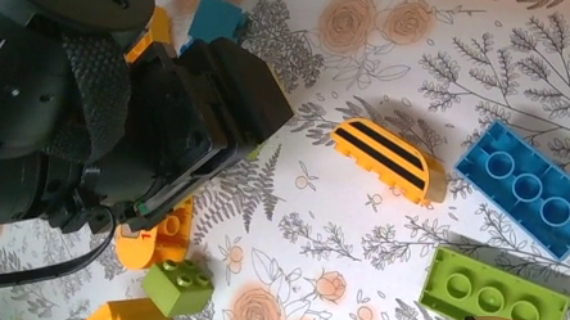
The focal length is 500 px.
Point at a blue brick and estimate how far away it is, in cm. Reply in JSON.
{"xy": [217, 19], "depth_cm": 34.5}
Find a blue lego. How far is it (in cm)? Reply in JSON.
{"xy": [556, 210], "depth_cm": 22.1}
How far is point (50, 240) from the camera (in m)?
0.432
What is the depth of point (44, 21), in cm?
11.9
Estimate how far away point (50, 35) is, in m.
0.120
